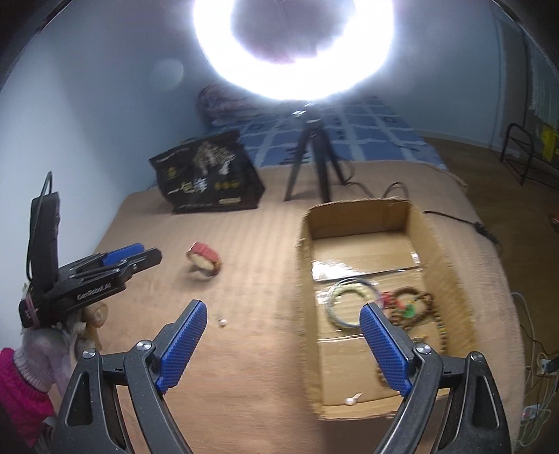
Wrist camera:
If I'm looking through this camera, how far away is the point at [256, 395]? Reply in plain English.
The image puts the point at [256, 395] at a depth of 203 millimetres.
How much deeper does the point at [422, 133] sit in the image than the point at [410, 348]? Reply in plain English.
Measured from the camera, the point at [422, 133] sits behind the point at [410, 348] by 1213 millimetres.
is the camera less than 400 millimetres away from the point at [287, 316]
yep
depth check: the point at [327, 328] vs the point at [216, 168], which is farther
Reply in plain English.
Of the point at [327, 328] and the point at [216, 168], the camera is farther from the point at [216, 168].
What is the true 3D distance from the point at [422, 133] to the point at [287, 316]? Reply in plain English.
Straight-line distance, the point at [422, 133] to the point at [287, 316]: 1800 millimetres.
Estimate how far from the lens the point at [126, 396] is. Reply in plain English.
The image puts the point at [126, 396] at a depth of 204 millimetres.
